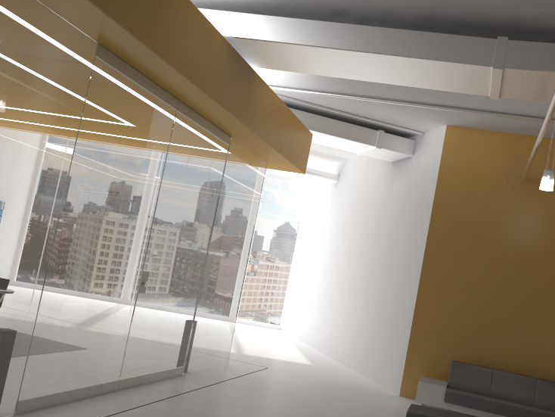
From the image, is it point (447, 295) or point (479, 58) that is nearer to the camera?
point (479, 58)

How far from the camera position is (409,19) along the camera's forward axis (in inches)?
281

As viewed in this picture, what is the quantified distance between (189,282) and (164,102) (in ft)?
8.31

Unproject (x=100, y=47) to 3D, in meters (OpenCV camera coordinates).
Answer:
(-1.58, -1.44, 6.09)

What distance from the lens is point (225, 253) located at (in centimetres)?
980

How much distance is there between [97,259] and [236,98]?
8.45 feet

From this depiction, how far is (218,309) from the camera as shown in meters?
9.89

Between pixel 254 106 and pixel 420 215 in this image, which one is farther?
pixel 420 215

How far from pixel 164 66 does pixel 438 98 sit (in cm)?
476

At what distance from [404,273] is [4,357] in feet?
24.3

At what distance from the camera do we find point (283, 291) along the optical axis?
60.9 ft

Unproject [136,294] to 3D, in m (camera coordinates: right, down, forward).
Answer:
(-1.55, 0.94, 7.46)

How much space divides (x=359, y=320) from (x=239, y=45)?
6.94 metres

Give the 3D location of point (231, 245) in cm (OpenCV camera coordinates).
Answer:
(-68, 55, 999)

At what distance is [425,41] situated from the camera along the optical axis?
6882 mm

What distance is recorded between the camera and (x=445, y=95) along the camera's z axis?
31.2 feet

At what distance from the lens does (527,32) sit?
6836mm

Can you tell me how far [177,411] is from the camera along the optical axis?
22.7ft

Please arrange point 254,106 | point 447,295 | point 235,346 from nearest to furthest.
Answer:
point 254,106
point 447,295
point 235,346

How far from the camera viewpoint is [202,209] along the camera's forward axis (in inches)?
346

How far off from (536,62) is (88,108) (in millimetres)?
4305

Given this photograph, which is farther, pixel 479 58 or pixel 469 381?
pixel 469 381

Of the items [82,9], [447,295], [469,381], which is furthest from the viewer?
[447,295]
